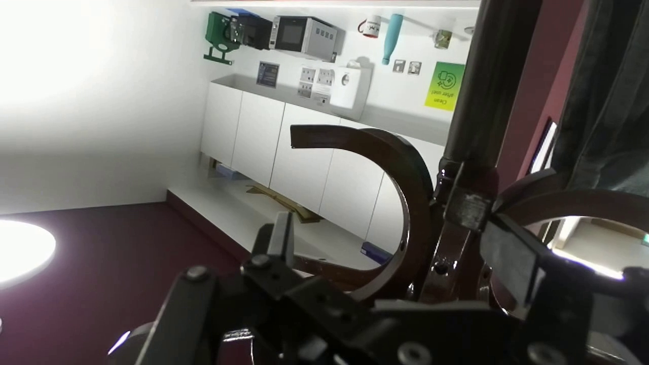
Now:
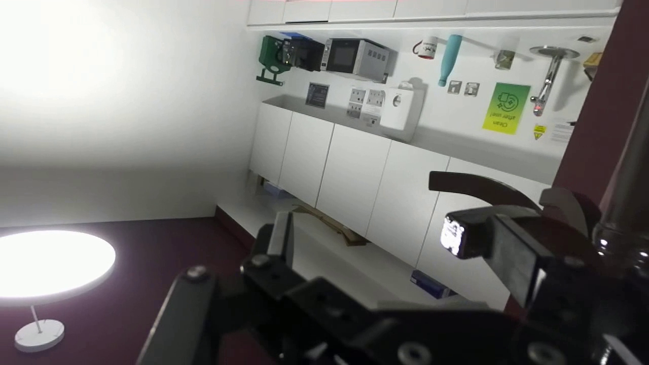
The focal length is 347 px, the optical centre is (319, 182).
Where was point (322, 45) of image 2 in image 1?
[270, 23]
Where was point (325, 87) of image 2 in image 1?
[275, 66]
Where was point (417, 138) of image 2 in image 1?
[365, 116]
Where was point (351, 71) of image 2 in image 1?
[299, 49]
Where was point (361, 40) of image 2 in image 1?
[308, 18]
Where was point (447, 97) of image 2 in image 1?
[393, 76]
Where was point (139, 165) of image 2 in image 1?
[79, 149]
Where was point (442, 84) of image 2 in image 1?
[385, 62]
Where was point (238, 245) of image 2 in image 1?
[192, 229]
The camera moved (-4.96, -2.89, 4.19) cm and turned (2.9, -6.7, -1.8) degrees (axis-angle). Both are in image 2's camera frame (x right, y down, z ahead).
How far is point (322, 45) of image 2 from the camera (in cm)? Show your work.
Same point in image 1: (270, 23)
Lens distortion: small
Corrected for the turn = (270, 23) rotated by (-2.9, 6.7, 1.8) degrees = (316, 44)
Disparity in x = 316 - 322 = -6 px, too small to triangulate
Estimated depth ~ 297.9 cm
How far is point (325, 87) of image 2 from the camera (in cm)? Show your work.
Same point in image 1: (275, 66)
Lens distortion: small
Corrected for the turn = (275, 66) rotated by (-2.9, 6.7, 1.8) degrees = (319, 85)
Disparity in x = 319 - 325 = -6 px, too small to triangulate
Estimated depth ~ 329.8 cm
